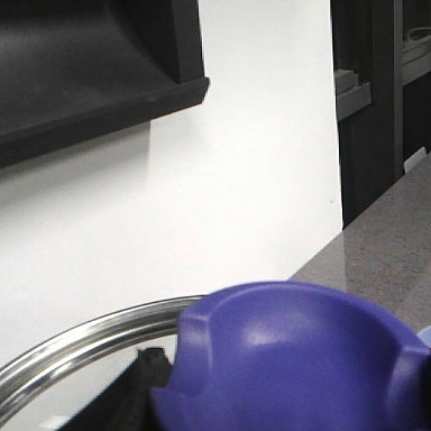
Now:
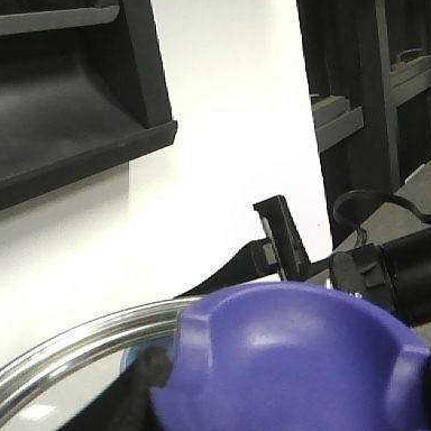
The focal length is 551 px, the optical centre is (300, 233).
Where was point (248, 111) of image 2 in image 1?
[273, 76]
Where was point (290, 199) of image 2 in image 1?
[306, 173]
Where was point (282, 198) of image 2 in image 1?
moved
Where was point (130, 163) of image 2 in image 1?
[152, 122]
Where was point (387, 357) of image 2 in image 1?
moved
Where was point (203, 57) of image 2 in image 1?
[233, 12]
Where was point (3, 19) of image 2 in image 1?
out of view
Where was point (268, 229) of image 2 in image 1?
moved
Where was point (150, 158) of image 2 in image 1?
[174, 119]
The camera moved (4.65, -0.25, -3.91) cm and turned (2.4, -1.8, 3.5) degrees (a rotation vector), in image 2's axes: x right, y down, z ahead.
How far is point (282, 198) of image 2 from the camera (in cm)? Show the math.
In image 1: it moved, so can't triangulate
Estimated depth ≈ 37.1 cm
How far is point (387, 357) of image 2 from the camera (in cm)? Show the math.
In image 1: it moved, so can't triangulate
Estimated depth ≈ 12.0 cm
